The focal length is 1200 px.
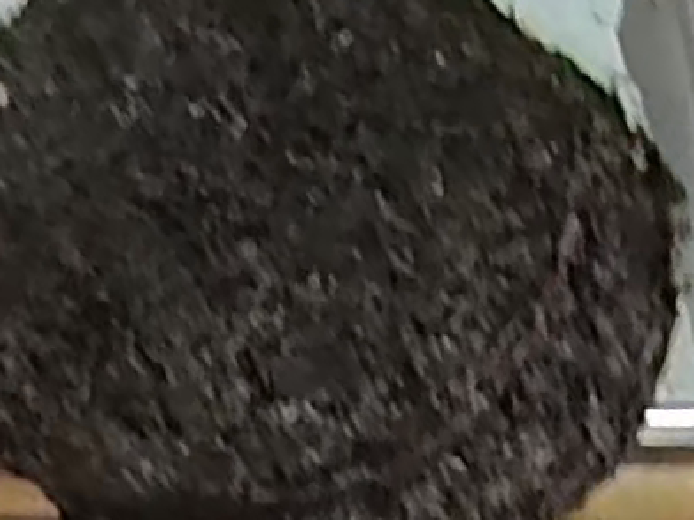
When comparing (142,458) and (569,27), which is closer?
(142,458)

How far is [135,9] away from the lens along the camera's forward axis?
0.393 metres

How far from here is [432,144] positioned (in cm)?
35.3

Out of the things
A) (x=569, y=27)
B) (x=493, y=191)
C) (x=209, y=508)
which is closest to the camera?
(x=209, y=508)

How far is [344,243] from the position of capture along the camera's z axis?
0.337 meters

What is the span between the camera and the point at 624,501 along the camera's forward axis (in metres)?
0.370

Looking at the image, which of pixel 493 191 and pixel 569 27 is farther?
pixel 569 27

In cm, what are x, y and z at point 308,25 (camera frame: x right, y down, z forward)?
(-1.2, -7.5, 38.2)

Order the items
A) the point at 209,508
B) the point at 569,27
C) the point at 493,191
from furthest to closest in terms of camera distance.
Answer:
1. the point at 569,27
2. the point at 493,191
3. the point at 209,508

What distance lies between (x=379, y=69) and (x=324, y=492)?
0.447ft

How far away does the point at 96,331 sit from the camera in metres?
0.326

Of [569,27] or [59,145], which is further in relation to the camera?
[569,27]

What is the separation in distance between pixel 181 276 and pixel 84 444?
55 mm

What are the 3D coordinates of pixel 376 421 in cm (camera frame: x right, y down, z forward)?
(0.7, 4.1, 30.7)

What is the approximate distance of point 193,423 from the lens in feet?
1.019

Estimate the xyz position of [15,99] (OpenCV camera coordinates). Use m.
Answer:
(-0.105, -0.051, 0.375)

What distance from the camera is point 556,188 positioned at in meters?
0.341

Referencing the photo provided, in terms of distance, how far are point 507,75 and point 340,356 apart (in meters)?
0.105

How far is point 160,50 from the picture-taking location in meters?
0.382

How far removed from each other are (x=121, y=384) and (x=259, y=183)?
74 mm

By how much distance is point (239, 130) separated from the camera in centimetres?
36.4

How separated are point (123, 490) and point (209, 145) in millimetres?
109

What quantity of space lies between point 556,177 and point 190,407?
0.122 metres
